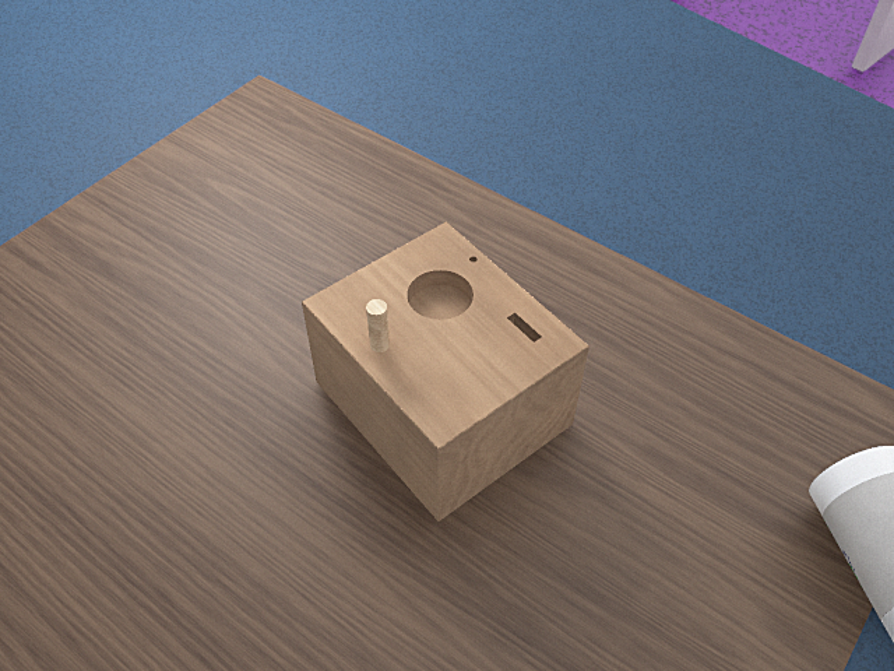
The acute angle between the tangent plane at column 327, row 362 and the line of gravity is 0 deg.
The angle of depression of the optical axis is 51 deg.
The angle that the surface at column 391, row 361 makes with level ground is 0 deg.
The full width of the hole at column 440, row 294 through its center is 3.7 cm.
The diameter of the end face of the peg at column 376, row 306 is 1.0 cm.
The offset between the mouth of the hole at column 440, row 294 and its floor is 1.2 cm.
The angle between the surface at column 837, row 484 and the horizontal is 58 deg.
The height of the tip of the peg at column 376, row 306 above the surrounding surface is 3.0 cm.
